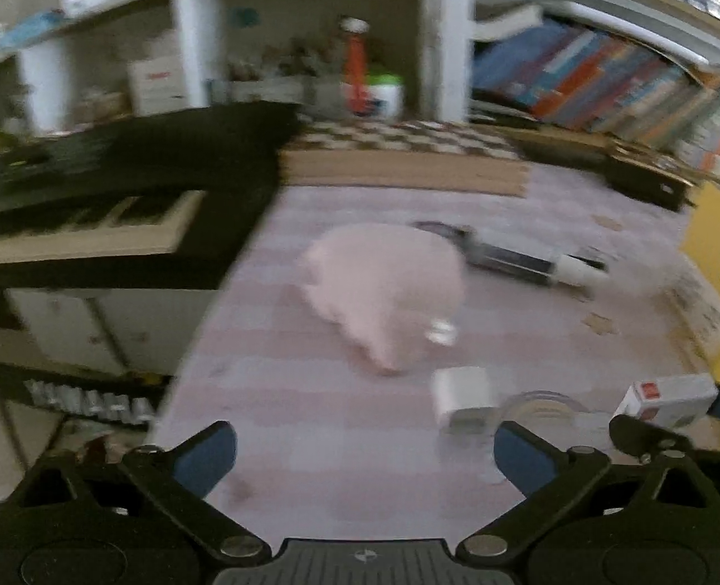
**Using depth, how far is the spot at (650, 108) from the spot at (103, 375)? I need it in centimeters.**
Looks like 144.3 cm.

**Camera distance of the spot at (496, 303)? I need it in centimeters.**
30.0 cm from the camera.

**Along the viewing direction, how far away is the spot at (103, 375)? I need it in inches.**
Estimated at 40.2 in.

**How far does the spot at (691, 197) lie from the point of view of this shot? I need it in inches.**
19.8 in from the camera.

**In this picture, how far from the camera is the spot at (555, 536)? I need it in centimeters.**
It's 5.5 cm away.

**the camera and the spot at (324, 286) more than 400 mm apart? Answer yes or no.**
No

